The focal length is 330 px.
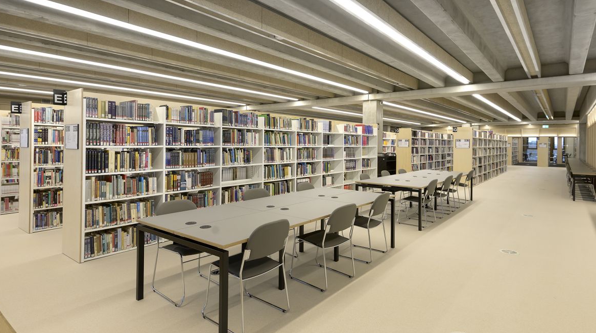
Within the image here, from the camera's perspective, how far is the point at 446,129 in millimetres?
23675

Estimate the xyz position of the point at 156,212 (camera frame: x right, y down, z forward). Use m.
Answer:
(-1.59, 0.51, 3.77)

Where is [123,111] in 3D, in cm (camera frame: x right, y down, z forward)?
(-241, -76, 467)

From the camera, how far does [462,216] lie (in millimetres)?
6954

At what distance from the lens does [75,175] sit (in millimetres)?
4386

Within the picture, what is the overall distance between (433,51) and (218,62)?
169 inches

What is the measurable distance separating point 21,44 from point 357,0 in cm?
587

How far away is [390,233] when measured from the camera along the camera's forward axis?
539cm

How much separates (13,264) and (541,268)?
6.51 meters

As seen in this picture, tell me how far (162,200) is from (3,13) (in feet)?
11.3

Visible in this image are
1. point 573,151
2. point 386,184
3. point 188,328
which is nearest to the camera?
point 188,328

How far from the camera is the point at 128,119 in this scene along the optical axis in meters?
4.68

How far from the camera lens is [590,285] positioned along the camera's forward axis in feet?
11.6

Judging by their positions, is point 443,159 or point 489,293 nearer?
point 489,293

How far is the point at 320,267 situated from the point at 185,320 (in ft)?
5.69

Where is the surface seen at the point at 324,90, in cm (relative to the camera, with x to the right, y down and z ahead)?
(85, -245, 1075)

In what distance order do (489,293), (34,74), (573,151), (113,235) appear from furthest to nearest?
(573,151) → (34,74) → (113,235) → (489,293)

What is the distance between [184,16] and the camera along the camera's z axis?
184 inches

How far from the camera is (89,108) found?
4.32m

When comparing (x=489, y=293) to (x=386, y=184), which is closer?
(x=489, y=293)

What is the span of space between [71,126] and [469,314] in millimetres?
5054

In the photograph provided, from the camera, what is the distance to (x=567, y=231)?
5.75m
